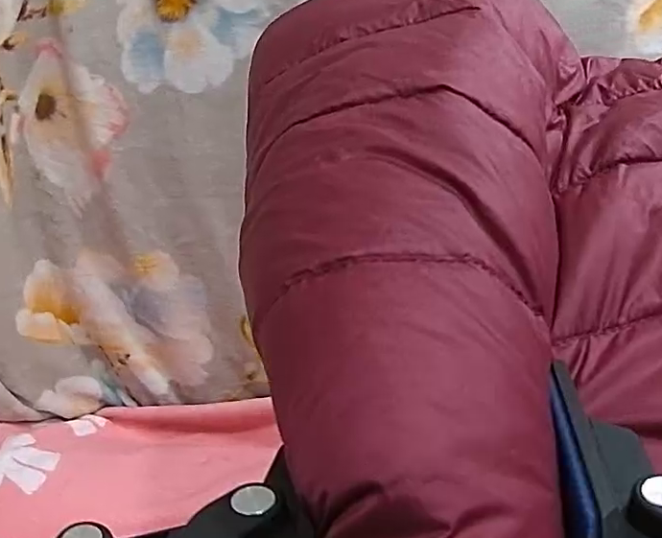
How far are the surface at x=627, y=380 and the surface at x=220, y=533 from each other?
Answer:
10.3 cm
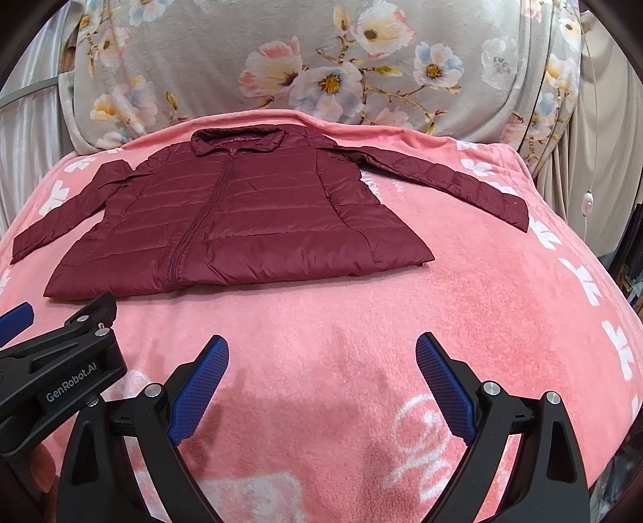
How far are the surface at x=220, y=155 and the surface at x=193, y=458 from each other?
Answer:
55.7 cm
